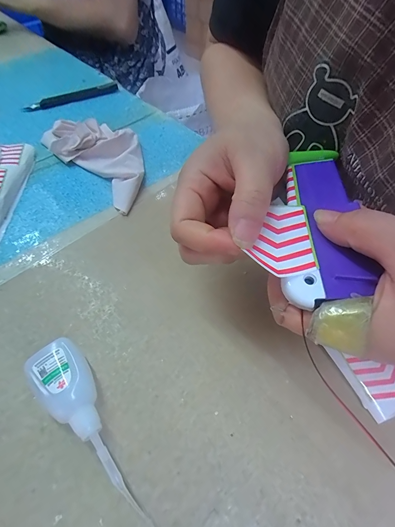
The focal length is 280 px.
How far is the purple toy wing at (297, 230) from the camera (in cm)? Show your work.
Opposite edges: (290, 152), (344, 298)
Actual size: about 9.8 cm
Apparent size = sqrt((344 - 290)^2 + (298 - 152)^2) = 156 px
Depth = focal length * actual size / apparent size = 280 * 9.8 / 156 = 17.6 cm
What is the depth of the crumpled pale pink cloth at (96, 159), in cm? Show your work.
Opposite edges: (54, 122), (137, 195)
Actual size: about 13.2 cm
Apparent size = sqrt((137 - 54)^2 + (195 - 122)^2) = 111 px
Depth = focal length * actual size / apparent size = 280 * 13.2 / 111 = 33.3 cm
